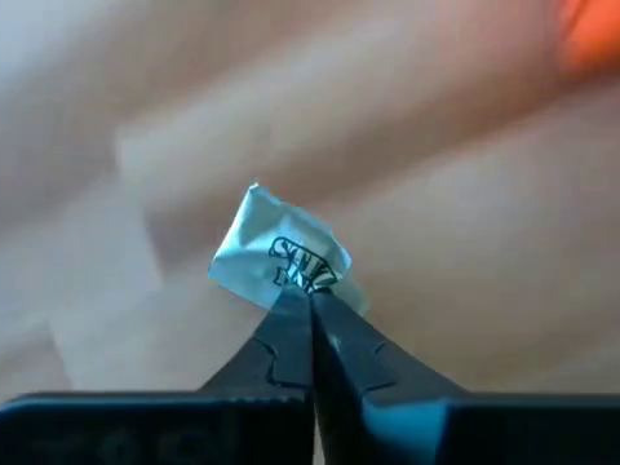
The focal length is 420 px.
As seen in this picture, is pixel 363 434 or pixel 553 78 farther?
pixel 553 78

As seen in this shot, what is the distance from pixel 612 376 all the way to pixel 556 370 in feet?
0.04

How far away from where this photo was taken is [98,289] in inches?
4.62

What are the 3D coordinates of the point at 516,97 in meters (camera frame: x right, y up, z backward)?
(0.053, 0.035, -0.114)

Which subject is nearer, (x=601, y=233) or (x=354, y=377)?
(x=354, y=377)

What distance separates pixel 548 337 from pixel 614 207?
3.7cm

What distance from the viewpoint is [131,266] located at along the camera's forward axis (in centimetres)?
11.7

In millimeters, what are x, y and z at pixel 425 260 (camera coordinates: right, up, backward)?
(30, -7, -114)

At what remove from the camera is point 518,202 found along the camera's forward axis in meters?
0.11

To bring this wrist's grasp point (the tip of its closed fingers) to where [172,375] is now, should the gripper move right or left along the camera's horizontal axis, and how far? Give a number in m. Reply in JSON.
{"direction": "left", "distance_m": 0.040}

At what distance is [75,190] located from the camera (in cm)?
11.8

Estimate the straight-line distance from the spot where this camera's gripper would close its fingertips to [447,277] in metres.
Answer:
0.04

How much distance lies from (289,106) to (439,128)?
41 mm

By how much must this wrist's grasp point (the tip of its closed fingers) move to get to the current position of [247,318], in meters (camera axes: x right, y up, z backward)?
(-0.018, -0.004, -0.006)

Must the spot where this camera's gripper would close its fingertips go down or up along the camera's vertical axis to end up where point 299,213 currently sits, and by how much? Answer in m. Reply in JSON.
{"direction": "up", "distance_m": 0.025}

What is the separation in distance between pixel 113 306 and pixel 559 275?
12.2 centimetres

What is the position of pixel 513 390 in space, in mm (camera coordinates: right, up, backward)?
(52, -41, -112)

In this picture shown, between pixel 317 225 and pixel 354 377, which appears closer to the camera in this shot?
pixel 354 377

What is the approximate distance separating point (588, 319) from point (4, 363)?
165 mm

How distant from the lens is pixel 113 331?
0.384 ft

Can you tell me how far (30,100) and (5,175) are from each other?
24 mm

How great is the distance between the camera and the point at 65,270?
0.12 metres

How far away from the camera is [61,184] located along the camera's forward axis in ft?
0.39

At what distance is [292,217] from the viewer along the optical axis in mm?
110

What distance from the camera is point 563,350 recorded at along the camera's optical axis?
112 millimetres
